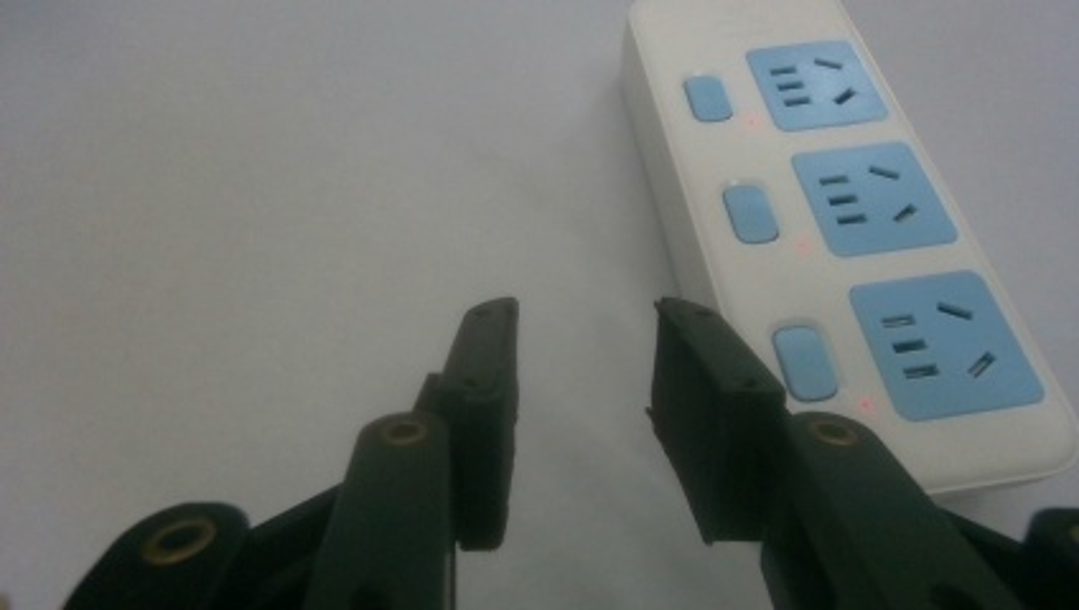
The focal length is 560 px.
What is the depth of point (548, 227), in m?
0.181
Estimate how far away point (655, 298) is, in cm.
16.9
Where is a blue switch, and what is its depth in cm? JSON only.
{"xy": [807, 367], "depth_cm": 12.5}
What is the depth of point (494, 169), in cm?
19.1
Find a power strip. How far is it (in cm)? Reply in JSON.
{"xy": [823, 247], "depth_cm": 14.0}
